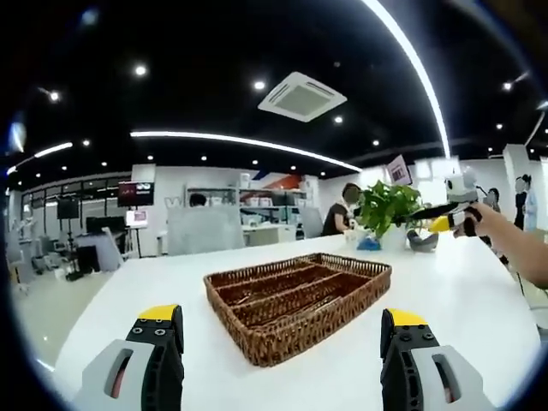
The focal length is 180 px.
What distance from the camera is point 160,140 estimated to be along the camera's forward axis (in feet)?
9.936

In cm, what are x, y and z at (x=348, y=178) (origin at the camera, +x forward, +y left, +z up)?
(544.1, -212.0, 139.7)

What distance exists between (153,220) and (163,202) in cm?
50.7

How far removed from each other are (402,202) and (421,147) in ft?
13.356

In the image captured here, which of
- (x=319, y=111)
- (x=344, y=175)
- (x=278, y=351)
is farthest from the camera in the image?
(x=344, y=175)

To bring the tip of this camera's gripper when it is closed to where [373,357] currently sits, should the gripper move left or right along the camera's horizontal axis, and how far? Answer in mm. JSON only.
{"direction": "right", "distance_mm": 112}

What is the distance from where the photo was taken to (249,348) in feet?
0.541

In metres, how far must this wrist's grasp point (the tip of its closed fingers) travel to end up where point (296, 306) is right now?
0.192

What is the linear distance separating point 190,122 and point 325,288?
346.2cm

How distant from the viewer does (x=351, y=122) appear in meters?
2.857

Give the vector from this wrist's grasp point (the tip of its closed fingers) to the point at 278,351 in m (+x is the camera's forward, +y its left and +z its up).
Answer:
(0.044, 0.002, -0.097)

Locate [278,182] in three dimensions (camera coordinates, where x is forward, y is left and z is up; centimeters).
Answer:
(550.3, 13.5, 120.8)

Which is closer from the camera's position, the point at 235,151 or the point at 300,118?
the point at 300,118

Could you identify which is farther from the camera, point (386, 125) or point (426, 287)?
point (386, 125)

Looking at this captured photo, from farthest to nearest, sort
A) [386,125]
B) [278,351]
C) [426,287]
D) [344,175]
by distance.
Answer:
[344,175] → [386,125] → [426,287] → [278,351]

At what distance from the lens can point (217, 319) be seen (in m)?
0.266

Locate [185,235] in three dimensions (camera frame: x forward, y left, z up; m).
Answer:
(0.910, 0.549, -0.074)

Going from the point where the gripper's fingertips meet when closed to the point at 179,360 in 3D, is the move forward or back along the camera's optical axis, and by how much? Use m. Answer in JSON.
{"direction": "back", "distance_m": 0.067}

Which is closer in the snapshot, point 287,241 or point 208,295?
point 208,295

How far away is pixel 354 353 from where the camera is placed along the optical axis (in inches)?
6.68

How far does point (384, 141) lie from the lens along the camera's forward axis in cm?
343.8

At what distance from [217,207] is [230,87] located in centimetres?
199.7

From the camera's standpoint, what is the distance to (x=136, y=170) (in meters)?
3.311

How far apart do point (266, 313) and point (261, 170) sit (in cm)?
543.0

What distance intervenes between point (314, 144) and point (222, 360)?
172.30 inches

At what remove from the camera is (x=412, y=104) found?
190.3 cm

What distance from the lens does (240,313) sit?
0.759 feet
